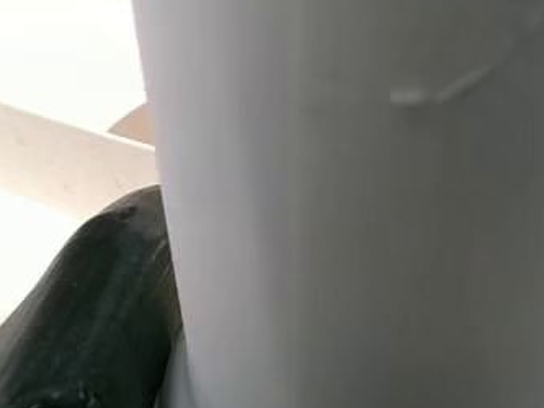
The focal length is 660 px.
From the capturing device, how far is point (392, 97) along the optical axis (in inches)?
1.85

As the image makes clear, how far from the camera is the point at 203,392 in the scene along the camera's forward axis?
64mm

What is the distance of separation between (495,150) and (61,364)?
41mm

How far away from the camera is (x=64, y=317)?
0.209 feet

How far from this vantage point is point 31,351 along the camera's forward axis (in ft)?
0.20

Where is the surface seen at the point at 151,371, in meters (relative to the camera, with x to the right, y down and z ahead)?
(-0.012, 0.016, 0.068)

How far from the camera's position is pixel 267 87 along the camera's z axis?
49mm

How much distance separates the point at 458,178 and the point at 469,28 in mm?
12

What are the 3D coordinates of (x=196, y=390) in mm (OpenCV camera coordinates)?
(-7, 18, 65)

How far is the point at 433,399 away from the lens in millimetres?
55

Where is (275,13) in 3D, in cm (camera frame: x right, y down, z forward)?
(0.0, -1.4, 4.6)

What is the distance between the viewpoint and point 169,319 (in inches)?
2.78

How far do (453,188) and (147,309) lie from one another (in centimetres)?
3.3

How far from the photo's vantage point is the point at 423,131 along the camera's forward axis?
48 millimetres

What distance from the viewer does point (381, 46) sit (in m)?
0.04
